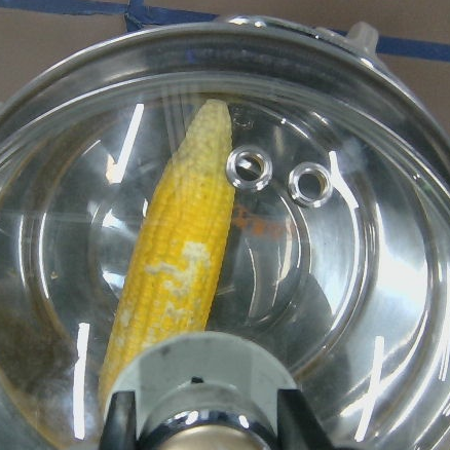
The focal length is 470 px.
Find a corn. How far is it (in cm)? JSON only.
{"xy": [172, 279], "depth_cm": 23.7}
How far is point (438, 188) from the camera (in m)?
0.185
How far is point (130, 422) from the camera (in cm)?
13.4
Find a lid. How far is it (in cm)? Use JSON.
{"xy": [295, 229], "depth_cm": 27.3}
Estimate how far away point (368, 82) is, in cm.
18.0
